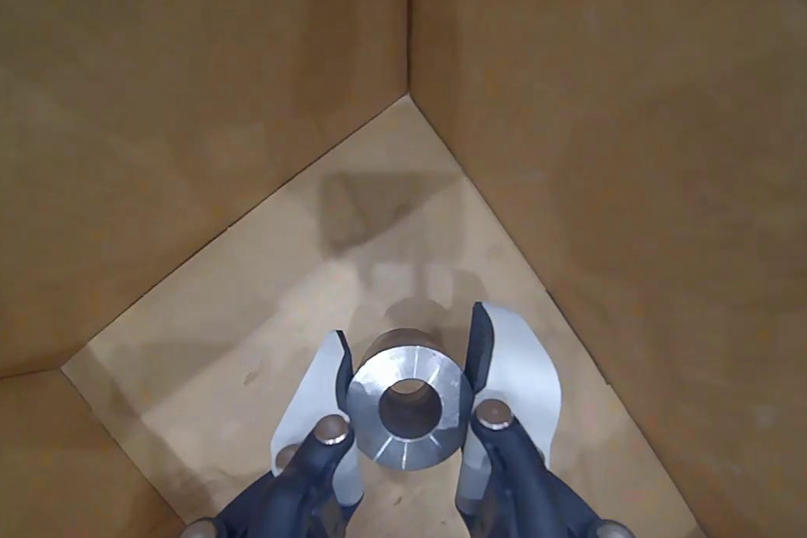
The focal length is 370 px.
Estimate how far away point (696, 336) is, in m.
0.100
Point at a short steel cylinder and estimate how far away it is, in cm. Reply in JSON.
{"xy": [410, 443], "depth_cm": 11.2}
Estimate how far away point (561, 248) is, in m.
0.137
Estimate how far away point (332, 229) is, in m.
0.177
